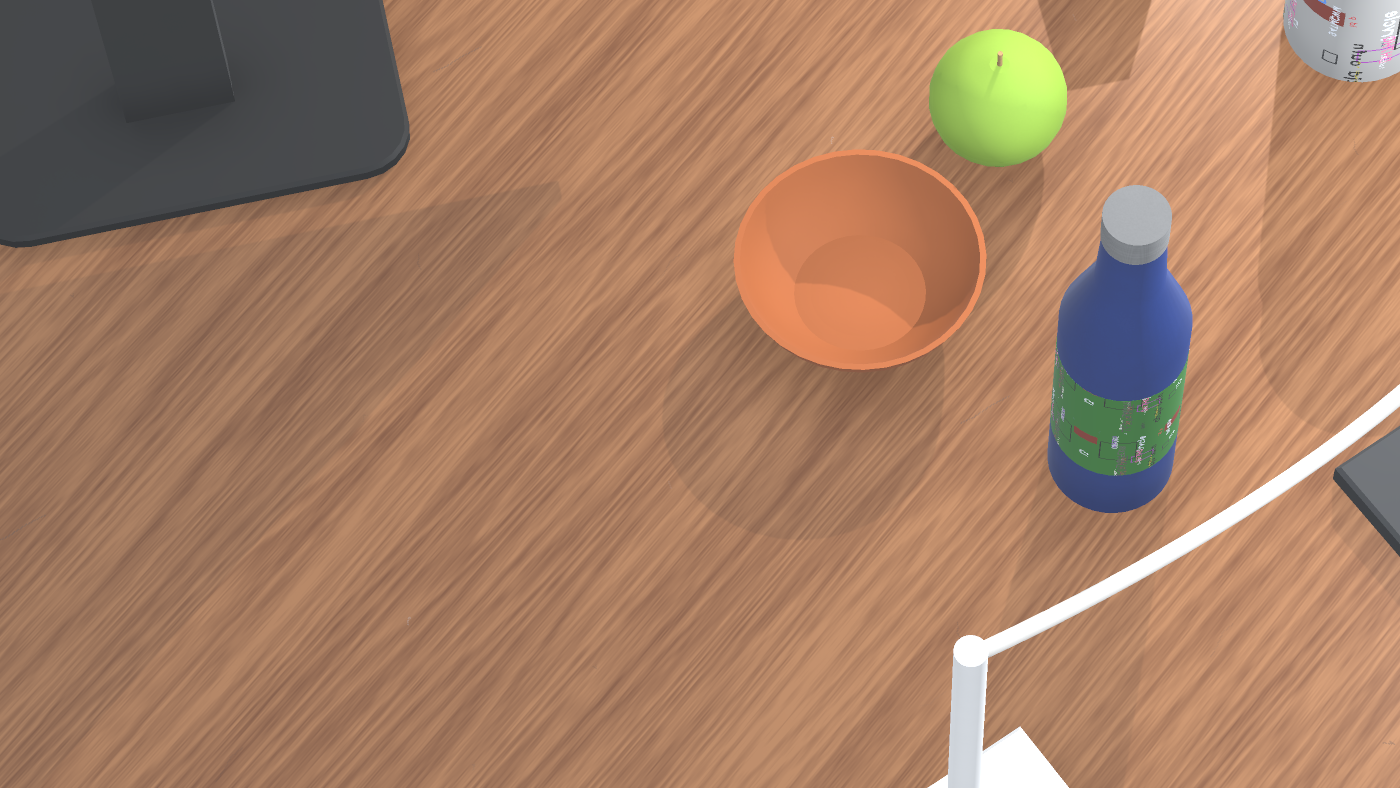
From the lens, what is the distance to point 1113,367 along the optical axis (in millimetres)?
1951

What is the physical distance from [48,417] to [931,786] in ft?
1.535

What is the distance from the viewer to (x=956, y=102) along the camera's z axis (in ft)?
6.965

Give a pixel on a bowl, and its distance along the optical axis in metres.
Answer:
(860, 260), 2.140 metres

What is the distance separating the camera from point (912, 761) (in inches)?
79.57

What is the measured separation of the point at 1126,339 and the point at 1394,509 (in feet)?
0.645

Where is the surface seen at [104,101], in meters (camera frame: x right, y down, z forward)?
(-0.297, -0.146, 2.189)

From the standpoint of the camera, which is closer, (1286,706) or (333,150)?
(1286,706)

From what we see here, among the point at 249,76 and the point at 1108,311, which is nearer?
the point at 1108,311

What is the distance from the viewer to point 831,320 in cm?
212.5

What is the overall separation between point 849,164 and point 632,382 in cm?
15.0

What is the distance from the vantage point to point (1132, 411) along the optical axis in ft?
6.508

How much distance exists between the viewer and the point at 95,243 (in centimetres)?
216.3

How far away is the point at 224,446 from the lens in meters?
2.109

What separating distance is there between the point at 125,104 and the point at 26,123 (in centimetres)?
5.5

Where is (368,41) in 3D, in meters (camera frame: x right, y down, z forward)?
(-0.166, -0.177, 2.200)

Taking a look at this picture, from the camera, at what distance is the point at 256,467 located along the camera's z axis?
2103mm
